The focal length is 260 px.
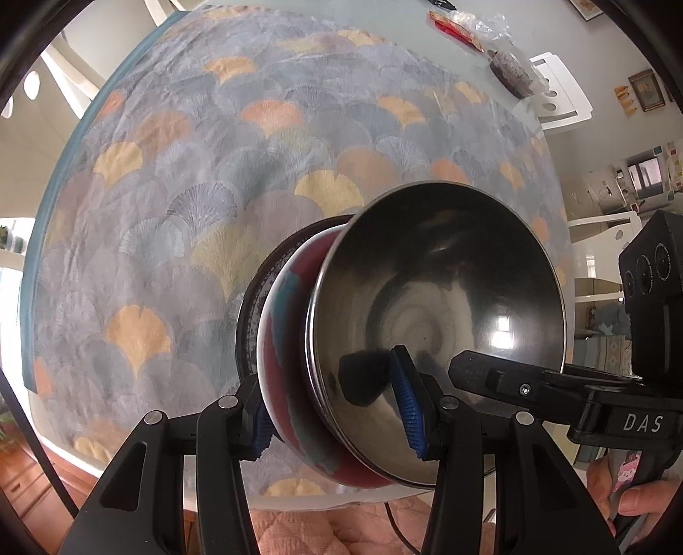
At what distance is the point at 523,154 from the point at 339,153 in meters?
0.351

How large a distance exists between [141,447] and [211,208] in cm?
16.0

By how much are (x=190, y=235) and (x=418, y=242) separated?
0.148 metres

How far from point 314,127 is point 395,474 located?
24.5cm

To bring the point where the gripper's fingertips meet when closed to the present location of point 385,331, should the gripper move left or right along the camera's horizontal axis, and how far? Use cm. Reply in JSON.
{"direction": "right", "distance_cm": 2.2}

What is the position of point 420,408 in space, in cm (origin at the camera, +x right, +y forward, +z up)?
(2.6, 7.3, -3.8)

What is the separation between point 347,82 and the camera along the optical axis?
0.719 ft

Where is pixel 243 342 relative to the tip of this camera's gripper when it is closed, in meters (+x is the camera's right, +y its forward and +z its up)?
(-0.056, 0.015, 0.002)

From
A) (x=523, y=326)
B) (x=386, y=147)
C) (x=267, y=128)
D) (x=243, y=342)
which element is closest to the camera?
(x=523, y=326)

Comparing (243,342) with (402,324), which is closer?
(402,324)

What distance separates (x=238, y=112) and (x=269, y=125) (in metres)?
0.032

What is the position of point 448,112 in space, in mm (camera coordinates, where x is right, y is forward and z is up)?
(143, 266, 227)

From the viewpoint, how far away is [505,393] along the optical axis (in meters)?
0.086

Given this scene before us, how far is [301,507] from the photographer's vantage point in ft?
0.559

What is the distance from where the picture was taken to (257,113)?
0.185 meters

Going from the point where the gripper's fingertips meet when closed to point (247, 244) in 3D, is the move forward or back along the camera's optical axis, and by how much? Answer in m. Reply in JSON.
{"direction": "forward", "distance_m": 0.043}

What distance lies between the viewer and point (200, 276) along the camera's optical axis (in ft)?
0.529

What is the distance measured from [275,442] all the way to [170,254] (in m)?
0.156

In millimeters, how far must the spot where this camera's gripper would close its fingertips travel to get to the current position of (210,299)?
95

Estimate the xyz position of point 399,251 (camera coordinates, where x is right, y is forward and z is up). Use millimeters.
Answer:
(27, 114, 15)

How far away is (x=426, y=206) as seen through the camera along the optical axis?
0.342 ft

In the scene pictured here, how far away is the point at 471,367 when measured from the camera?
3.96 inches

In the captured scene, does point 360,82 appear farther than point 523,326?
Yes

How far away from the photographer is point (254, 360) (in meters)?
0.148

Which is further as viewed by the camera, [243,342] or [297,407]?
[243,342]

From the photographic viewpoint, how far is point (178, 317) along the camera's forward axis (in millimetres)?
153

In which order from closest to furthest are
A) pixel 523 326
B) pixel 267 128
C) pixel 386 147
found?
pixel 523 326
pixel 267 128
pixel 386 147
